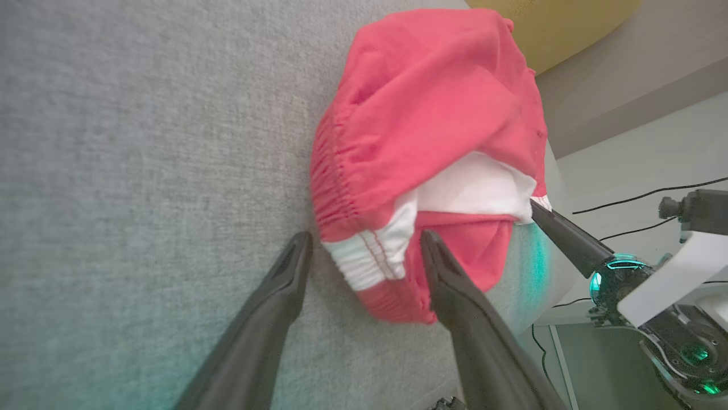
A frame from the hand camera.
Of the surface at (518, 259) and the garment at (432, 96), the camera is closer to the garment at (432, 96).
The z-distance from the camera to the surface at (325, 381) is 99 mm.
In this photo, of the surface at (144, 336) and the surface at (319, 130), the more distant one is the surface at (319, 130).
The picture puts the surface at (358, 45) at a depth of 105 mm.
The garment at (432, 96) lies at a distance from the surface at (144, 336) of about 121 mm.
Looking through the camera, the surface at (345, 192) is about 83 mm away.
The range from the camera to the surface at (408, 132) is 100 mm.
